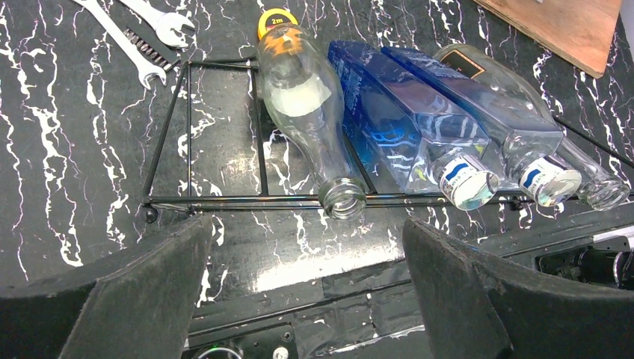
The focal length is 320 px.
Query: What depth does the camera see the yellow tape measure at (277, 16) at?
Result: Approx. 17.5 inches.
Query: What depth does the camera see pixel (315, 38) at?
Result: Approx. 18.7 inches.
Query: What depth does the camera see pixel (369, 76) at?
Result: Approx. 12.7 inches.
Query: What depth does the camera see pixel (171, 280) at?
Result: Approx. 4.2 inches.
